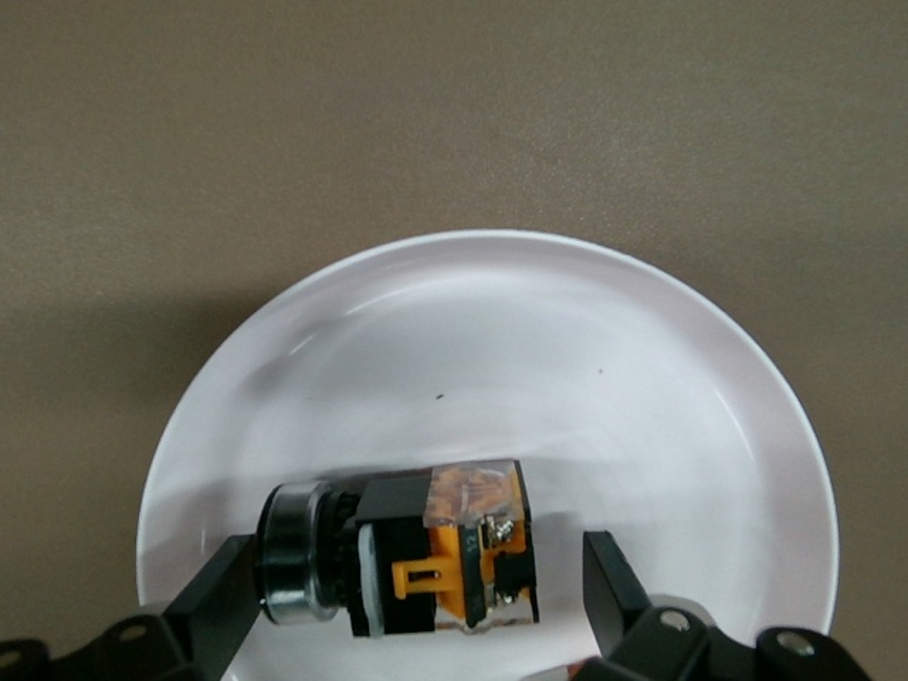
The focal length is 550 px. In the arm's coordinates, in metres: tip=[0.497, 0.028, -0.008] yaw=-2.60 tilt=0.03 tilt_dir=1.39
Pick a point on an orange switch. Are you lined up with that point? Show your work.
Orange switch: pixel (412, 554)
Where the gripper would land: (420, 542)
Error right in the picture ≈ 0.001 m
Error up in the picture ≈ 0.017 m (as if seen from straight overhead; perspective puts the point's pixel below the landing spot)
Picture right, in the arm's axes = (cos(yaw), sin(yaw)) = (cos(-2.60), sin(-2.60)) = (-0.857, -0.516)
Picture up, in the arm's axes = (-sin(yaw), cos(yaw)) = (0.516, -0.857)
Move = error right × picture right + error up × picture up = 0.001 × (-0.857, -0.516) + 0.017 × (0.516, -0.857) = (0.008, -0.015) m
Goal = tip + move = (0.497, 0.028) + (0.008, -0.015) = (0.505, 0.013) m
Length of the move = √(0.008² + (-0.015)²) = 0.017 m
Lined up (within 0.02 m)? 0.017 < 0.02, so yes
